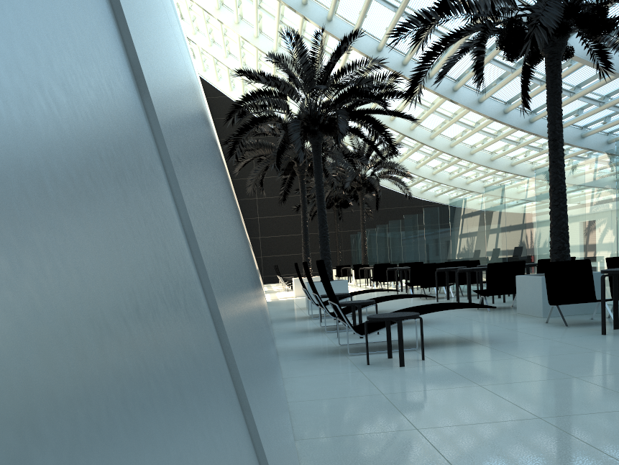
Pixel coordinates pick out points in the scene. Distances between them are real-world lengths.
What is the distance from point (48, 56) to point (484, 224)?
17230mm

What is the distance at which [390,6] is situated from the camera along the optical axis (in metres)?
19.4

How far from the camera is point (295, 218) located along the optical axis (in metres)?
40.6

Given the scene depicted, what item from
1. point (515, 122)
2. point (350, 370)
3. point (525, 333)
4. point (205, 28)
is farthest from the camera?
point (205, 28)

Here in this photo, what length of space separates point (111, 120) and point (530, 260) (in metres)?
14.4

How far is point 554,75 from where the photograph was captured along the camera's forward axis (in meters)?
10.6

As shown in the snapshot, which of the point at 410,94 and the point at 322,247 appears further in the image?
the point at 322,247

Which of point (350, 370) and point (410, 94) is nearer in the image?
point (350, 370)

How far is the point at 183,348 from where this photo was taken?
2.84 ft

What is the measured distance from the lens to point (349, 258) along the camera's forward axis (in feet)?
134

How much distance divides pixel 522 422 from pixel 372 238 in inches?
1133

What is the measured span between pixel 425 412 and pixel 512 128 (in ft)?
69.8

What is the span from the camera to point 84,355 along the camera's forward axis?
43 cm

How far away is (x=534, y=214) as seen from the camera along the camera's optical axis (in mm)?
14068

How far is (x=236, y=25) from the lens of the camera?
2814 cm

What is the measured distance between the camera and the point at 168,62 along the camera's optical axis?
113 inches

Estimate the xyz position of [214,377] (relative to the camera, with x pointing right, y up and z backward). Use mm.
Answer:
(-170, -258, -1095)

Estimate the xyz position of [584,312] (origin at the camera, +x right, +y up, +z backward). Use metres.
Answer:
(4.32, -1.25, -9.86)

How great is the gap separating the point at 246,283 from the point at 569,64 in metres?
16.5

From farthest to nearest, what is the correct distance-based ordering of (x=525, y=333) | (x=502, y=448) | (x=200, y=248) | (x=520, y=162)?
(x=520, y=162) → (x=525, y=333) → (x=502, y=448) → (x=200, y=248)

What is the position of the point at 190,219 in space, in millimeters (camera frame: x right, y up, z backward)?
(-265, 27, -1421)

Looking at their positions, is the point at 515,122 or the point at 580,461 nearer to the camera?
the point at 580,461

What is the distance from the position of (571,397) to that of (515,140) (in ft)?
74.1
